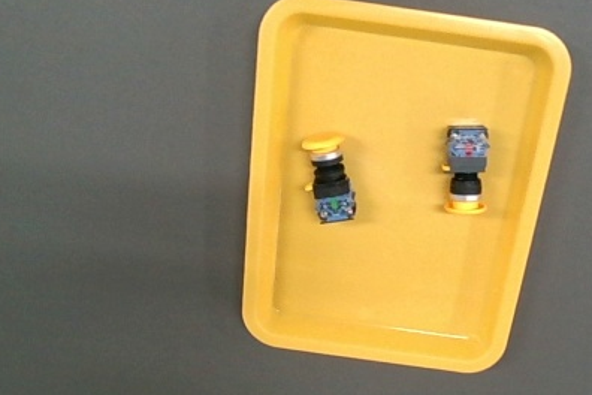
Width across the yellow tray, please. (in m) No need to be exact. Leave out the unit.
0.26
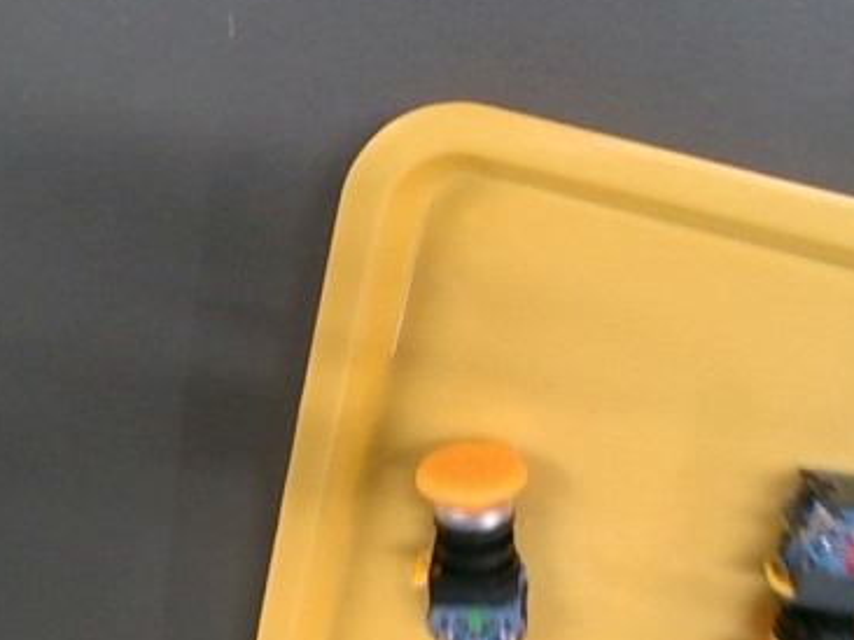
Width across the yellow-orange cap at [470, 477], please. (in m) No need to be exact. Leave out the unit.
0.04
